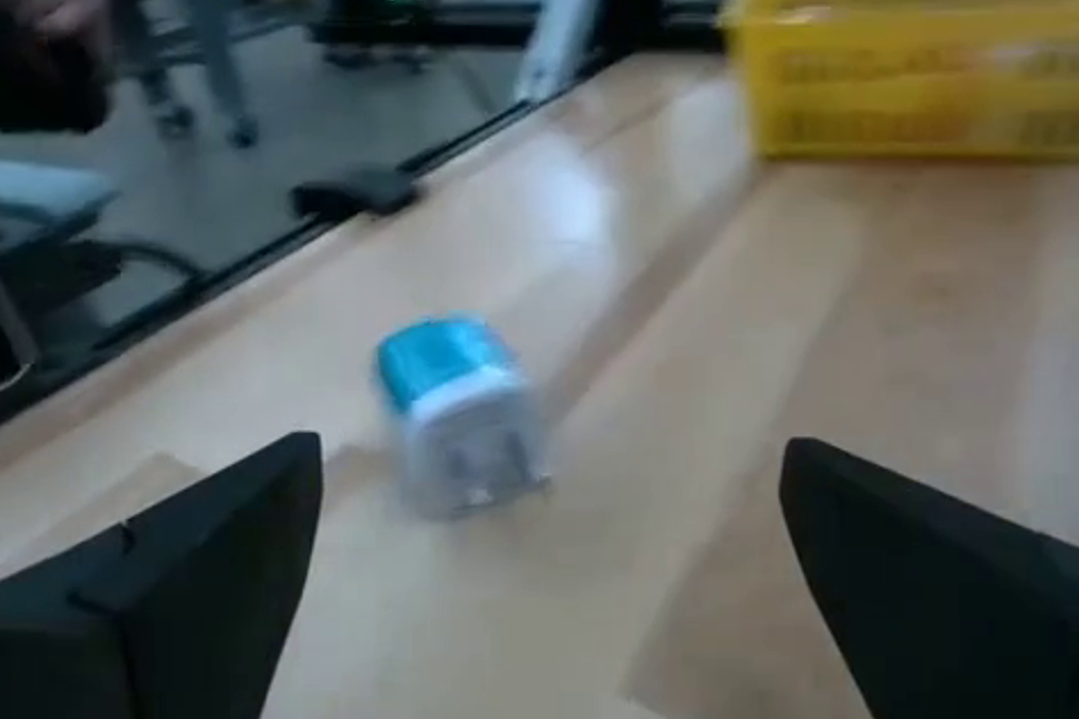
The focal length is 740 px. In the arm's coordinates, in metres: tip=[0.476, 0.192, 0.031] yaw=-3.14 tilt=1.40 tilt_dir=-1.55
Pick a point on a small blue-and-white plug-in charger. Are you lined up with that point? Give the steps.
Small blue-and-white plug-in charger: pixel (456, 390)
Where the gripper would land if it went straight down: (573, 649)
Error right in the image ≈ -0.018 m
Error up in the image ≈ 0.038 m
Image right, in the arm's axes = (cos(yaw), sin(yaw)) = (cos(-3.14), sin(-3.14)) = (-1.000, -0.002)
Image up, in the arm's axes = (-sin(yaw), cos(yaw)) = (0.002, -1.000)
Move = error right · image right + error up · image up = -0.018 · (-1.000, -0.002) + 0.038 · (0.002, -1.000) = (0.018, -0.038) m
Goal = tip + move = (0.476, 0.192) + (0.018, -0.038) = (0.494, 0.154) m
Distance to move = √(0.018² + (-0.038)²) = 0.042 m
Lined up (within 0.02 m)? 0.042 ≥ 0.02, so no
